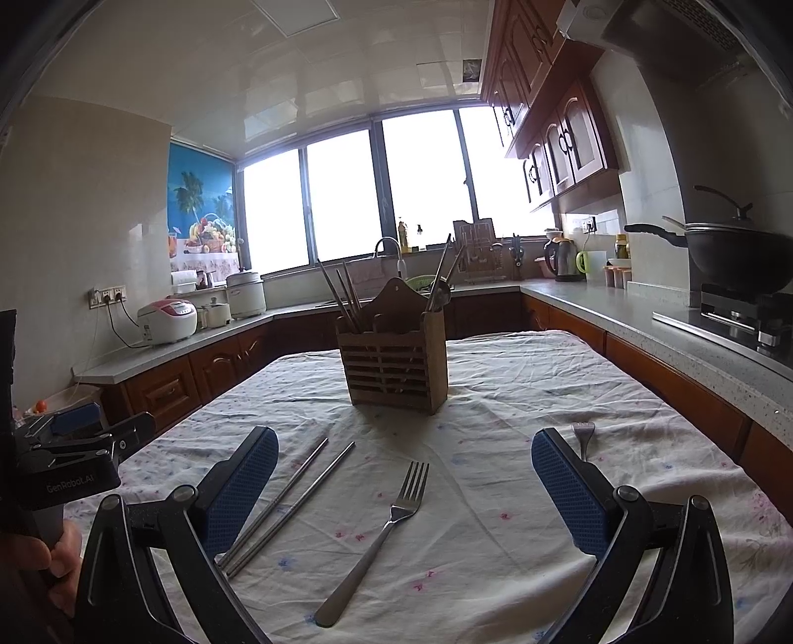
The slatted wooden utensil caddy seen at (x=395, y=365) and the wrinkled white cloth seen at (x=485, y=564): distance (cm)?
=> The direct distance between the slatted wooden utensil caddy seen at (x=395, y=365) and the wrinkled white cloth seen at (x=485, y=564) works out to 28.6 cm.
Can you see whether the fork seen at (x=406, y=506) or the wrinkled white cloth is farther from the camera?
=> Of the fork seen at (x=406, y=506) and the wrinkled white cloth, the more distant from the viewpoint is the fork.
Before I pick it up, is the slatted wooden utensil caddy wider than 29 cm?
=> nope
